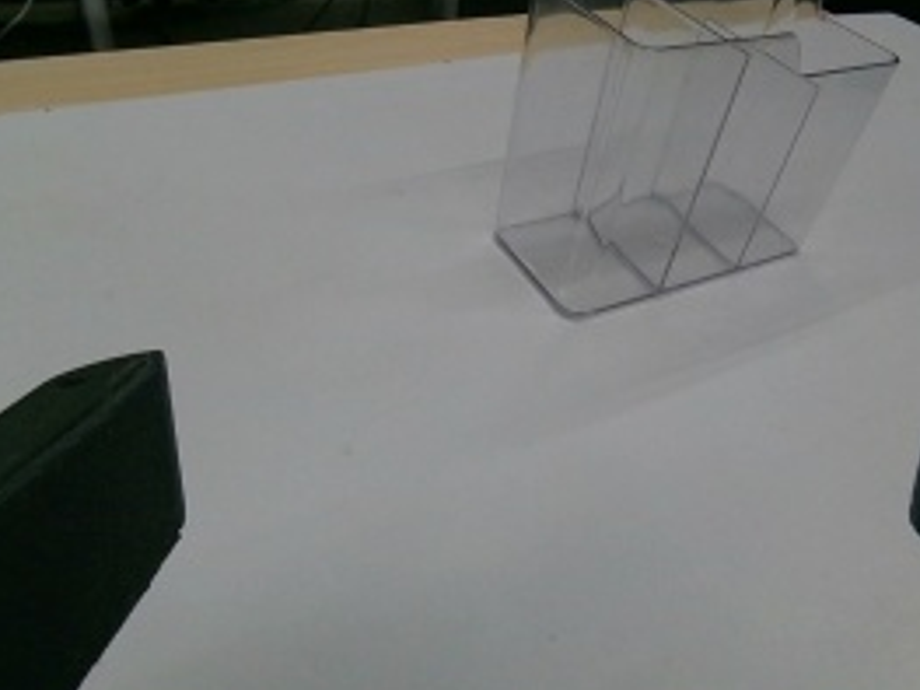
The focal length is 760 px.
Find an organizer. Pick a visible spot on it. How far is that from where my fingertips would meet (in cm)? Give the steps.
Where the fingertips would meet: pixel (564, 385), depth: about 11.2 cm
Organizer: pixel (701, 89), depth: about 23.0 cm
Ahead = object depth - fingertip depth = 23.0 - 11.2 = 11.8 cm
Right of the fingertips: about 5.2 cm
Down from the fingertips: about -8.8 cm
Straight-line distance = sqrt(ahead^2 + right^2 + down^2) = sqrt(11.8^2 + 5.2^2 + (-8.8)^2) = 15.6 cm
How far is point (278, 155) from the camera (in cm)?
33.2
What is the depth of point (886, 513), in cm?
23.5
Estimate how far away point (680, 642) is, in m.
0.196
